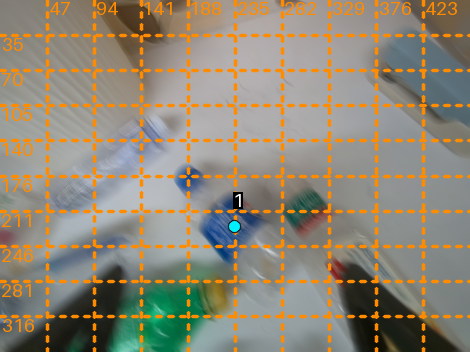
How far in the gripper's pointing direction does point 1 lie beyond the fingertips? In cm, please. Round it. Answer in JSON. {"estimate_cm": 10}
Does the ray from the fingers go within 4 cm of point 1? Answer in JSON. {"estimate": false}
